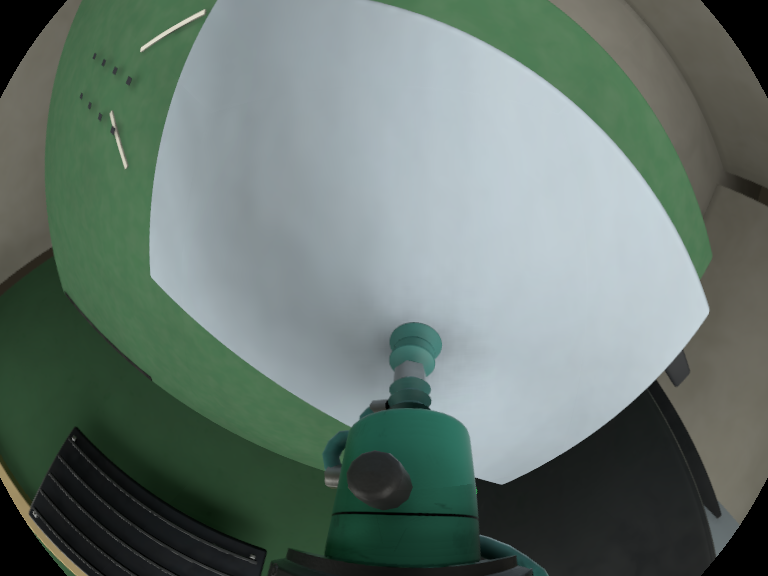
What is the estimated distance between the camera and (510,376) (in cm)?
11.5

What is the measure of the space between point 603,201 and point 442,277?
0.251ft

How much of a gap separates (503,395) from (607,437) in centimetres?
17.8

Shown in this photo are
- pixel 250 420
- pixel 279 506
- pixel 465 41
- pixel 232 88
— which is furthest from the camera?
pixel 279 506

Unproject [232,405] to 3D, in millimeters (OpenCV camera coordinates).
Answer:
(-461, 357, 634)

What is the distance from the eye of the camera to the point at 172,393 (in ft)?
2.28

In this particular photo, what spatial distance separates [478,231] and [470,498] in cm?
8.7

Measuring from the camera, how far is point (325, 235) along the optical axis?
106 mm

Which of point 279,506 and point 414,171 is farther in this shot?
point 279,506

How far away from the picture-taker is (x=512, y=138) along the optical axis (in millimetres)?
73

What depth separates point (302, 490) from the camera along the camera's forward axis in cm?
96.4

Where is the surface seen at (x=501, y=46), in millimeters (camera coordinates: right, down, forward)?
(148, -303, 198)

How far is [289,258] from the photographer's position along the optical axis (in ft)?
0.38

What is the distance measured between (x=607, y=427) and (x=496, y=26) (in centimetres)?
47.5

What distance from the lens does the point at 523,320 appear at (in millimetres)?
101

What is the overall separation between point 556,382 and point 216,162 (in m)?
0.21

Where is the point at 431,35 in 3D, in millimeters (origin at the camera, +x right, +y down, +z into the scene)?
(18, -93, 62)

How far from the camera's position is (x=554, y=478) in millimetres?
179

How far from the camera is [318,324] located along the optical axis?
127mm

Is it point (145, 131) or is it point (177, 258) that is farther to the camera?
point (145, 131)

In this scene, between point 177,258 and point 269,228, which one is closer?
point 269,228

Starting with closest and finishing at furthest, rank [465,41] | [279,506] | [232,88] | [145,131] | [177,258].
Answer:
1. [465,41]
2. [232,88]
3. [177,258]
4. [145,131]
5. [279,506]

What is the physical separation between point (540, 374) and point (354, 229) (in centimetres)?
11.5
